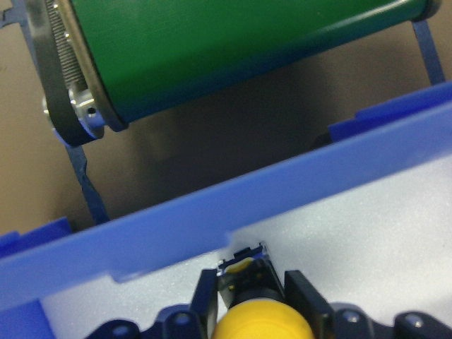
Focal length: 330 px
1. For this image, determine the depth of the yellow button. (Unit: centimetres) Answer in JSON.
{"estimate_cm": 11.1}
